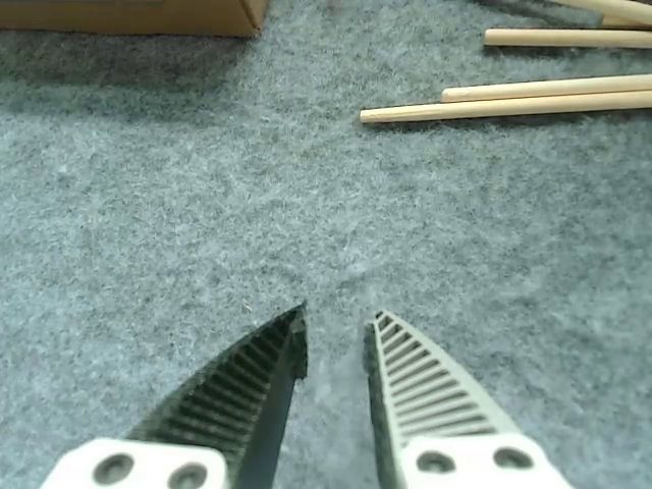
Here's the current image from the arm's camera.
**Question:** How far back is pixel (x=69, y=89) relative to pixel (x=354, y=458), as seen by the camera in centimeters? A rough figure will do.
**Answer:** 6

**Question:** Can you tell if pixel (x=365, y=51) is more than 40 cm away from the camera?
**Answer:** No

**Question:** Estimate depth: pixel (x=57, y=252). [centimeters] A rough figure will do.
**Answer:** 18

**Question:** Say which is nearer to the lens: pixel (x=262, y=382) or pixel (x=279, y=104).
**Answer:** pixel (x=262, y=382)

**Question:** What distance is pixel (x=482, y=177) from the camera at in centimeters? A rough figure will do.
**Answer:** 16

